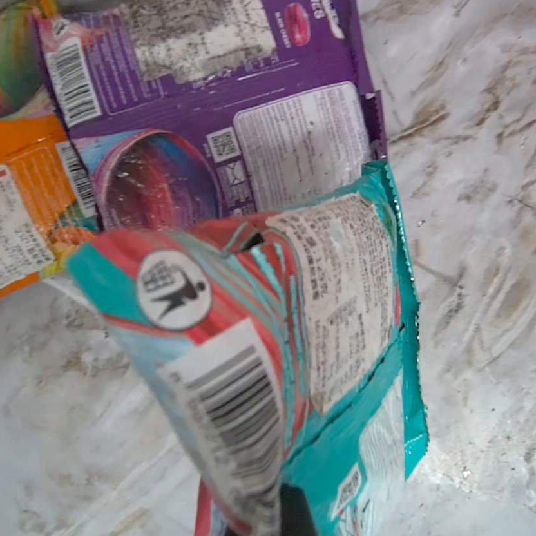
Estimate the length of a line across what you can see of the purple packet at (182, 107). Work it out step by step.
Real size ≈ 13.6 cm
Endpoints: (75, 146), (362, 43)
Apparent size = √((362 - 75)² + (146 - 43)²) = 305 px
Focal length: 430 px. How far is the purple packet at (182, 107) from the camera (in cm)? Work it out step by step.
Distance from the camera = focal length × real size / apparent size = 430 × 13.6 / 305 = 19.2 cm
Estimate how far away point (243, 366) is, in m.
0.070
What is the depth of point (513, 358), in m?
0.224
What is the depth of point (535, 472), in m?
0.225
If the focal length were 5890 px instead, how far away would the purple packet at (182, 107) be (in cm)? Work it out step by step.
Distance from the camera = focal length × real size / apparent size = 5890 × 13.6 / 305 = 262.6 cm
